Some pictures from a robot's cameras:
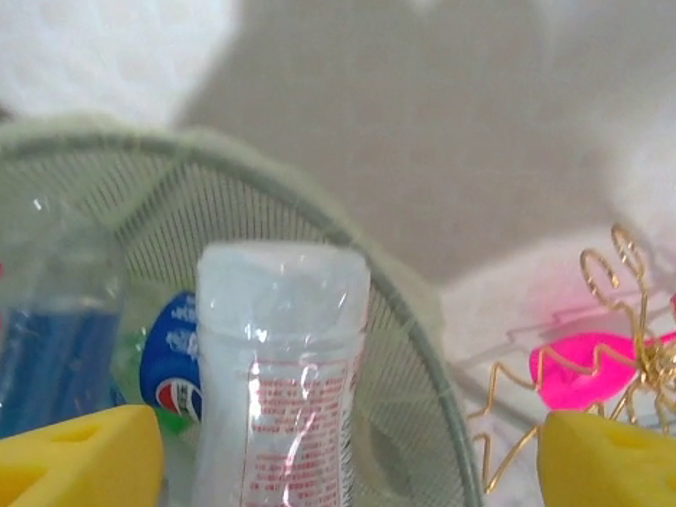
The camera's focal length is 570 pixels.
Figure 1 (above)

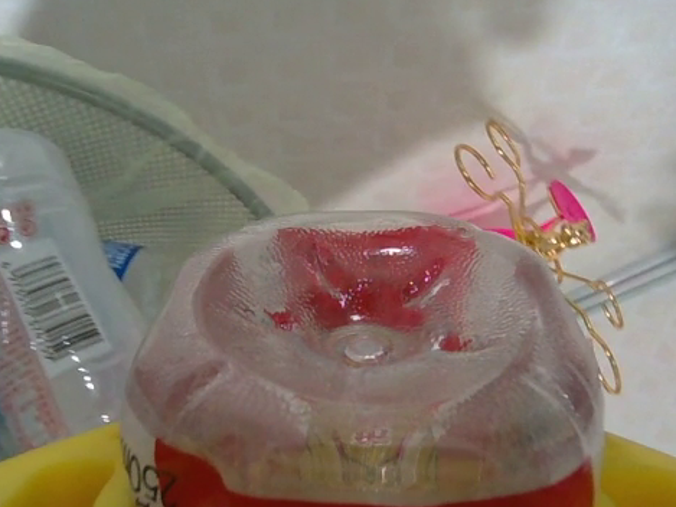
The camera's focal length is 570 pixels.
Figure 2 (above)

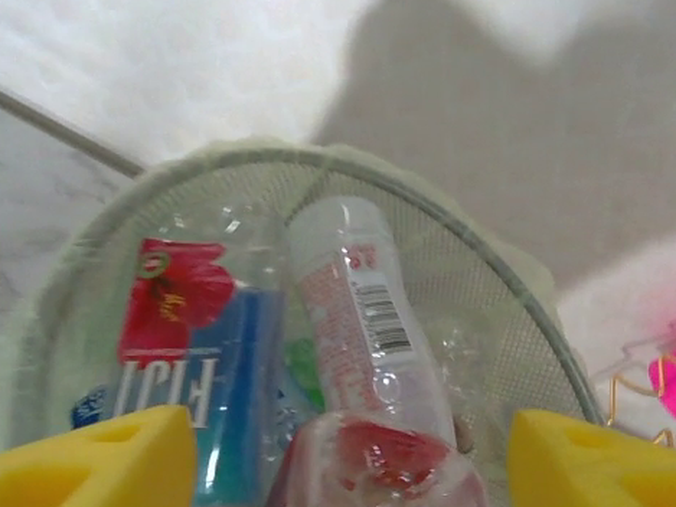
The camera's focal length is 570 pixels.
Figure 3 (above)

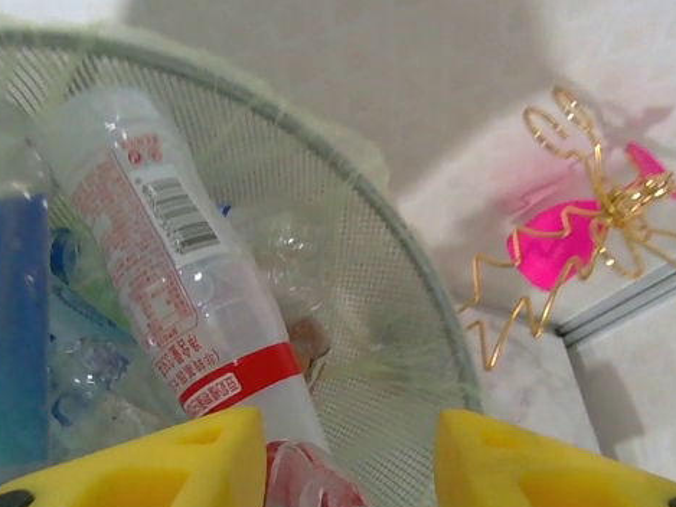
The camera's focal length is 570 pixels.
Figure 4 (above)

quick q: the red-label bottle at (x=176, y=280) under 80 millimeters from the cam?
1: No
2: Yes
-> 1
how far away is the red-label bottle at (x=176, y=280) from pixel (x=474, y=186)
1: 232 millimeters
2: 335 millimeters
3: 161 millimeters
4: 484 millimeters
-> 4
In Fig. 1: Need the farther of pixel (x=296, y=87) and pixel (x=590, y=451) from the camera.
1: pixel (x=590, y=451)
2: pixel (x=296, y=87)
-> 2
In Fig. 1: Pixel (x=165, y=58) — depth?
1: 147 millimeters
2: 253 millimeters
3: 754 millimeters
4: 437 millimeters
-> 4
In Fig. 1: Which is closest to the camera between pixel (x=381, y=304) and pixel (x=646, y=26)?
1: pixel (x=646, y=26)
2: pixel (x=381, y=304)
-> 2
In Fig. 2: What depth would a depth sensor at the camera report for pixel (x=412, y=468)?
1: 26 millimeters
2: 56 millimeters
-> 2
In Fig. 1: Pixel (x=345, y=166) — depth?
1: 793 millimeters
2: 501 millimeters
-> 2
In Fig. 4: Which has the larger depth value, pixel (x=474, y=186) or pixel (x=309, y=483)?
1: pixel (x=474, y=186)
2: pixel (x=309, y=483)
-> 1
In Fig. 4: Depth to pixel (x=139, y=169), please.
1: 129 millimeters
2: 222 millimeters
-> 2
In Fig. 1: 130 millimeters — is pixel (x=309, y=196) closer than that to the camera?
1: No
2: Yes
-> 1
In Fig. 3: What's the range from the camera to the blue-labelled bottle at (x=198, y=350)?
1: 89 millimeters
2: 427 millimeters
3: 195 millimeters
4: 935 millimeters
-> 3
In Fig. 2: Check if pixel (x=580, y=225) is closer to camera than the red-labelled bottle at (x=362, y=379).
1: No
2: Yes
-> 1
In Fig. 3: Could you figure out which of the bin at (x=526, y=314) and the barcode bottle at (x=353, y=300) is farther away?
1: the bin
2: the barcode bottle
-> 1
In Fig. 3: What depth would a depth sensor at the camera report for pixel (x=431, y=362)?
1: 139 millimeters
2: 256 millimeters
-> 2
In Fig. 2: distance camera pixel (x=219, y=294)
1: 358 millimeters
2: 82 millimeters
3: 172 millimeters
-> 2
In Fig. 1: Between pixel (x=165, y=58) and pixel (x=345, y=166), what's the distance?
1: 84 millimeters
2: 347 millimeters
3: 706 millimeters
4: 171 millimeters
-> 4
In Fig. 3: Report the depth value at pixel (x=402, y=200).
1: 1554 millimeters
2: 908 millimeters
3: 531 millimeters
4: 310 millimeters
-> 4
